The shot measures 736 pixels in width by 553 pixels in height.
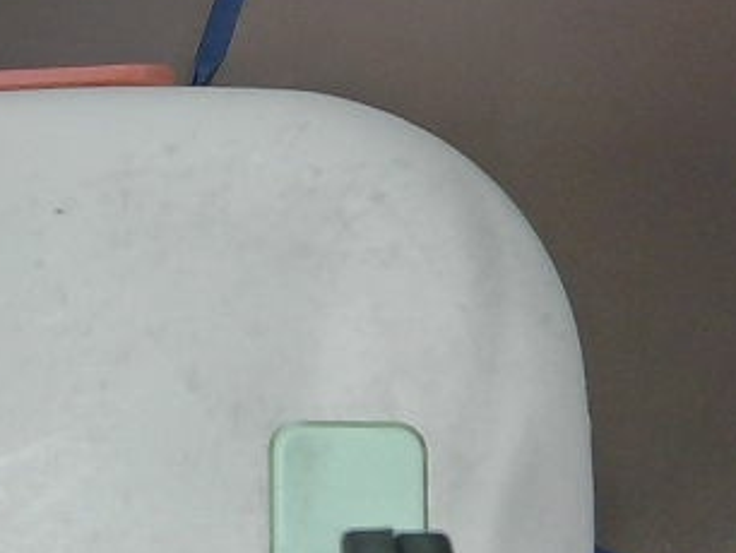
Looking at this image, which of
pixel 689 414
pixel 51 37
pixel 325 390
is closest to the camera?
pixel 325 390

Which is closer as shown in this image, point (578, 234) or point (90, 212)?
point (90, 212)

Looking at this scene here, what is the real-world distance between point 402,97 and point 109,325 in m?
0.202

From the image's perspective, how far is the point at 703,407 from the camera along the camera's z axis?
0.360 m

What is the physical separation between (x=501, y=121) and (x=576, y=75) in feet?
0.091

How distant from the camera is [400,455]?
0.604ft

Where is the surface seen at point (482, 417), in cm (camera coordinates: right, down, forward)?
(1.8, 2.3, 18.5)

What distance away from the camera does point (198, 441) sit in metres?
0.188

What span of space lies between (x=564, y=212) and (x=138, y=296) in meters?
0.204

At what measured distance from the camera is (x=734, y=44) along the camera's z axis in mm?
355

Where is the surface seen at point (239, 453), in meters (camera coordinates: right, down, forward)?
(-0.021, 0.029, 0.187)

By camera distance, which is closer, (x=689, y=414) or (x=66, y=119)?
(x=66, y=119)

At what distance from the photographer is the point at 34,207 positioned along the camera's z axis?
0.632 feet

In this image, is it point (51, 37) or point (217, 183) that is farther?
point (51, 37)

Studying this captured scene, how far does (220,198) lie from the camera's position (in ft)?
0.618

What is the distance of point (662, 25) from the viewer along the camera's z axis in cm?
35.8

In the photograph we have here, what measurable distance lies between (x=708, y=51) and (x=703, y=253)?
2.52 inches

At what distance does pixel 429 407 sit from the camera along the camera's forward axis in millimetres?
184

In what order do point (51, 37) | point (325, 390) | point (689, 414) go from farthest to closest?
point (51, 37) > point (689, 414) > point (325, 390)

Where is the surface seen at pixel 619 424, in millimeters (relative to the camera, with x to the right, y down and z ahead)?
(79, 47, 364)

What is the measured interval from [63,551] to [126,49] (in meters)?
0.234

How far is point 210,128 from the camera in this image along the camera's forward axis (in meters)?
0.193

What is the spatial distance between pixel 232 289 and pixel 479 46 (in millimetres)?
205
